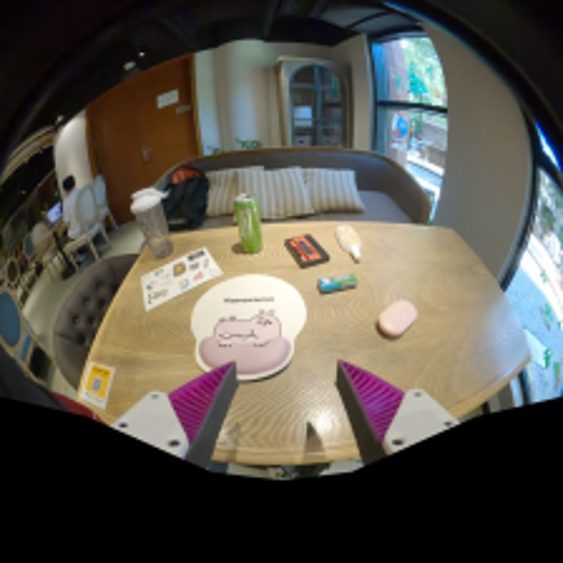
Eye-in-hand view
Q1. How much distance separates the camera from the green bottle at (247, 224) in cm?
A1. The depth is 51.7 centimetres.

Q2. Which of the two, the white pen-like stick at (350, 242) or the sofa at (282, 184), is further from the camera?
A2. That would be the sofa.

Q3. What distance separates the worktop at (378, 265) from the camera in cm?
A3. That's 51.5 centimetres.

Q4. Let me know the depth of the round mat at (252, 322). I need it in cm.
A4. Somewhere near 40.5 centimetres.

